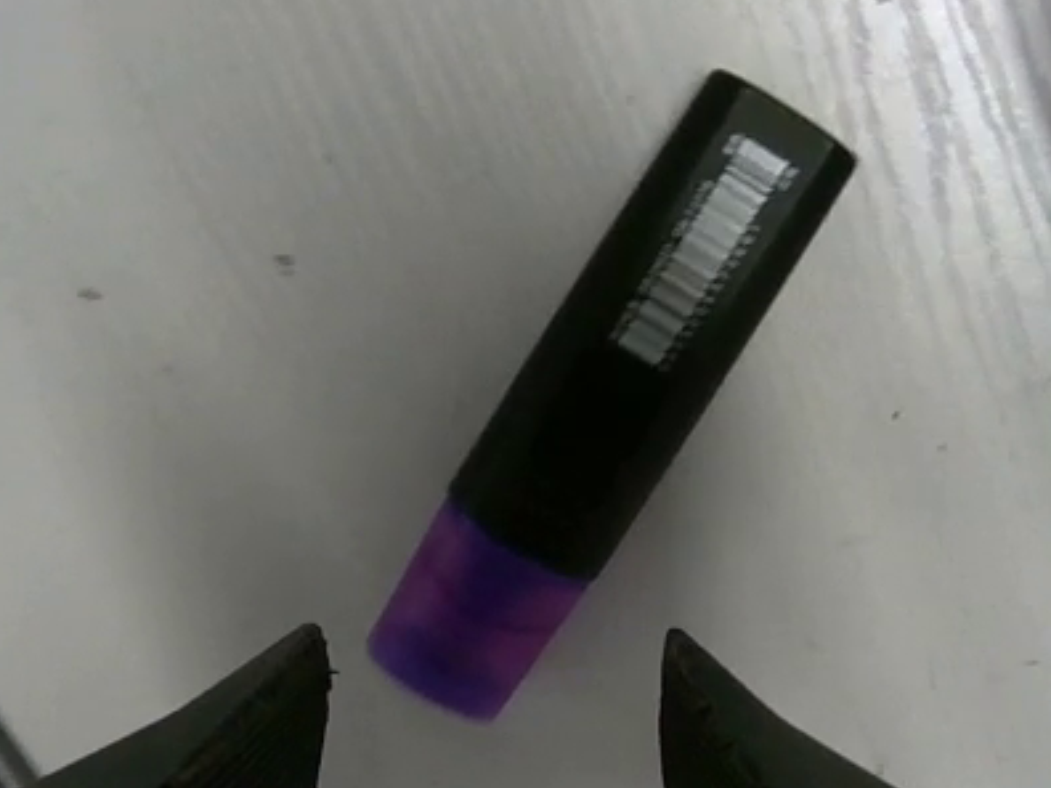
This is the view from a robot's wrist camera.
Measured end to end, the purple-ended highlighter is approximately 10 cm.
